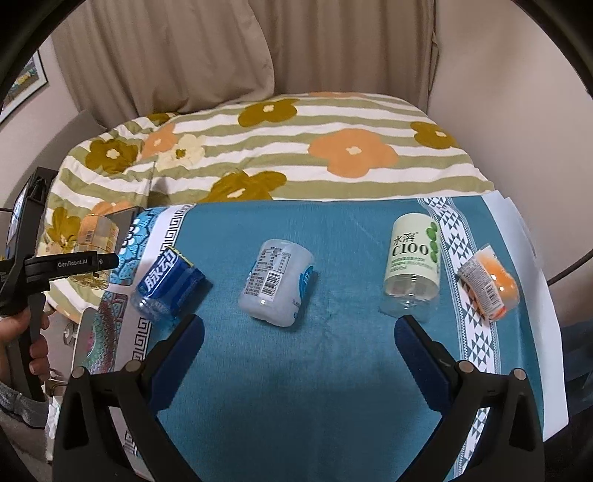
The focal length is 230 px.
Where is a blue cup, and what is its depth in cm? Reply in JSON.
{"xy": [169, 284], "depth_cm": 22.2}
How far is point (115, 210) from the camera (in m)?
0.688
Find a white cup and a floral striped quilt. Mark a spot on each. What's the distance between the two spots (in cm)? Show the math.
White cup: at (278, 282), depth ≈ 20.8 cm
Floral striped quilt: at (297, 148), depth ≈ 71.0 cm
Difference across the image ≈ 37.7 cm
Depth difference = 71.0 - 20.8 = 50.2 cm
Straight-line distance = sqrt(difference across the image^2 + depth difference^2) = sqrt(37.7^2 + 50.2^2) = 62.8 cm
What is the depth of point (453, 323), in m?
0.218
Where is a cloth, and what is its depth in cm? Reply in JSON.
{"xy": [297, 371], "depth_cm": 21.6}
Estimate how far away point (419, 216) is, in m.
0.230
